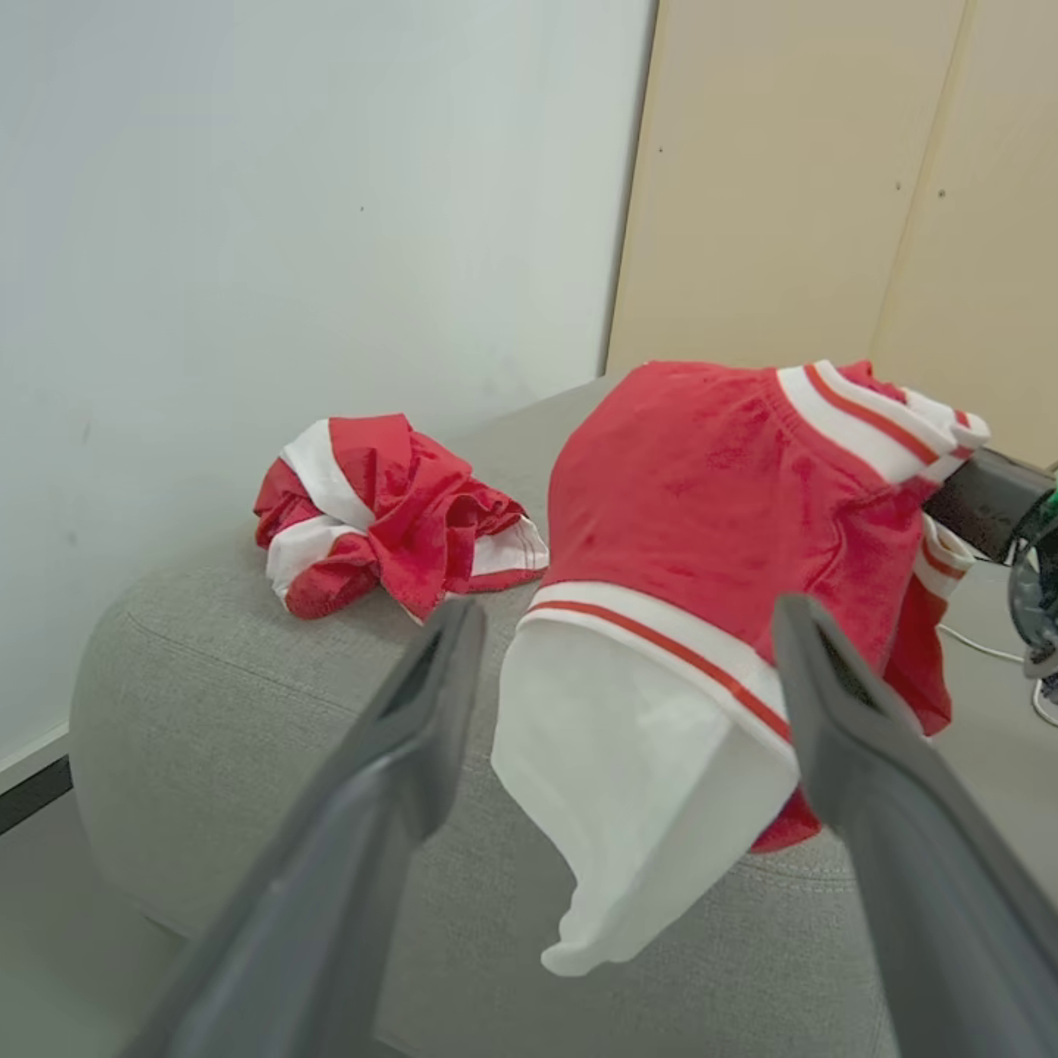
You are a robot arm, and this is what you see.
the garment at (378, 516) real width:
6.7in
distance from camera to the garment at (378, 516):
17.1in
